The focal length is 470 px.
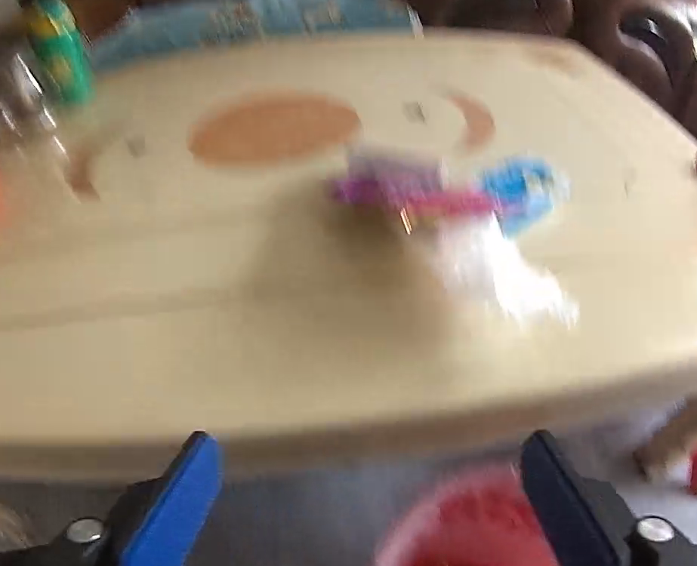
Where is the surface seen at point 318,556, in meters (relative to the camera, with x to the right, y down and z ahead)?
(-0.050, 0.414, 0.617)

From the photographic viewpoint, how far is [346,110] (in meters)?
0.57

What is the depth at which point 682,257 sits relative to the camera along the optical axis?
0.38 metres

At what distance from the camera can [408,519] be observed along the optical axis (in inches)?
16.11

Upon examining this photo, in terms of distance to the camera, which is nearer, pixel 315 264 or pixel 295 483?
pixel 315 264

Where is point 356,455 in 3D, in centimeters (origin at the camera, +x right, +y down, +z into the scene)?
(0.5, 11.6, 29.9)

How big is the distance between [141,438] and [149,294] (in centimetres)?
12.9

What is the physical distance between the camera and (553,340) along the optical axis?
31.8 centimetres

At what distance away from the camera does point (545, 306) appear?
0.29 metres

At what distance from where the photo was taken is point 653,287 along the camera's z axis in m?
0.35

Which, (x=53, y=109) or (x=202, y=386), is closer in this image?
(x=202, y=386)

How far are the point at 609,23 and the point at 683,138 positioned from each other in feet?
2.87

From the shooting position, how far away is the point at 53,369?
0.31 meters

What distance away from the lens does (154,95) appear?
66.0 centimetres

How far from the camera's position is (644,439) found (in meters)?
0.71

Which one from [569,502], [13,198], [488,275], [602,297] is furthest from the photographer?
[13,198]

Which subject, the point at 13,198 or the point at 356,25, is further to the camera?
the point at 356,25

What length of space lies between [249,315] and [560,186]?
0.32 m

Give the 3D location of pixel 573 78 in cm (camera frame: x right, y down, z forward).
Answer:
(38.9, -36.9, 69.3)

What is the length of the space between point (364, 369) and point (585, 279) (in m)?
0.21

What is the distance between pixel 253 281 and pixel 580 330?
0.26 meters

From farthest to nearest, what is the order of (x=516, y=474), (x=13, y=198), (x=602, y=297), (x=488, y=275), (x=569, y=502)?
(x=13, y=198) > (x=516, y=474) > (x=602, y=297) > (x=488, y=275) > (x=569, y=502)

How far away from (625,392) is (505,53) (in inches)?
27.09
